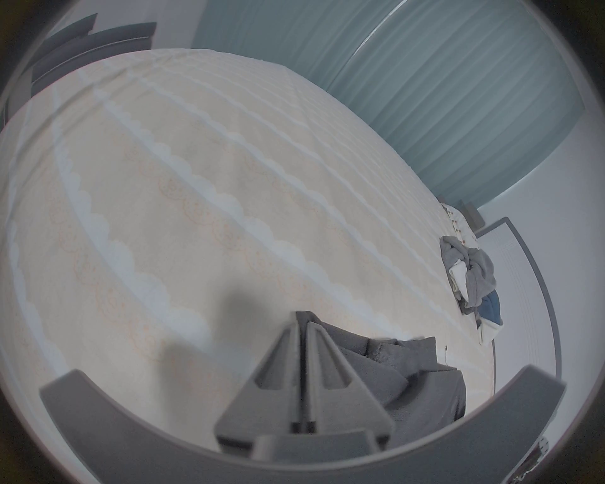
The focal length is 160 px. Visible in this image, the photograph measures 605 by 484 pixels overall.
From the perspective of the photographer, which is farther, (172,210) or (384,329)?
(384,329)

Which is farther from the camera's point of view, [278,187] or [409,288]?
[409,288]

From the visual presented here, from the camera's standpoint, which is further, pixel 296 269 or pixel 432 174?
pixel 432 174

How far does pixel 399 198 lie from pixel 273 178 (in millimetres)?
328

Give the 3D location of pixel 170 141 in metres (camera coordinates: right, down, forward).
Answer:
(-0.118, -0.091, 0.109)

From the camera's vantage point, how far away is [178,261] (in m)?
0.081

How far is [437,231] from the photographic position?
1.507 ft

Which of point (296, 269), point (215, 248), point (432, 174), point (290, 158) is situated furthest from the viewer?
point (432, 174)

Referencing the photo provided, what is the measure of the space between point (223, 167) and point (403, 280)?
24.3 cm

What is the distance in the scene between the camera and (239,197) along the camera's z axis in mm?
122

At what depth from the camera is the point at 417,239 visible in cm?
29.2

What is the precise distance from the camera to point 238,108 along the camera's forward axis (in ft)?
0.607

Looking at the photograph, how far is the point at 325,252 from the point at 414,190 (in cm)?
60.9

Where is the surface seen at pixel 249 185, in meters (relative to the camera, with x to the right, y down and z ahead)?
(-0.045, -0.049, 0.132)

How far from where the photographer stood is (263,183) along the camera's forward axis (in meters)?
0.142

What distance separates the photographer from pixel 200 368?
0.062 meters

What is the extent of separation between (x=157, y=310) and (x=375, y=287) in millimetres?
177

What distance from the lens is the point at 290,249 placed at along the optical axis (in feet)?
0.409

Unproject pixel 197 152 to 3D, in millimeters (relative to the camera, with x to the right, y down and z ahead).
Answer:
(-93, -79, 119)

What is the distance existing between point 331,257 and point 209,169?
0.130 m

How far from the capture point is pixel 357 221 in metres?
0.191

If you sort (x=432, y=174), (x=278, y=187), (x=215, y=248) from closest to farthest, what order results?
(x=215, y=248)
(x=278, y=187)
(x=432, y=174)
